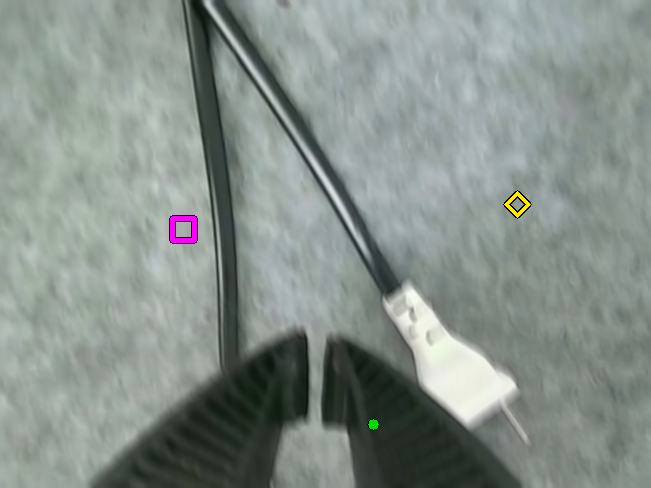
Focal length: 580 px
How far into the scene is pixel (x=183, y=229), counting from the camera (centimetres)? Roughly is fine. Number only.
15
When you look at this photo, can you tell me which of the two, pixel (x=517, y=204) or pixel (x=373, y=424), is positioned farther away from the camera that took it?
pixel (x=517, y=204)
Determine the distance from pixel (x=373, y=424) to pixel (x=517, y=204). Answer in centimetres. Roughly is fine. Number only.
8
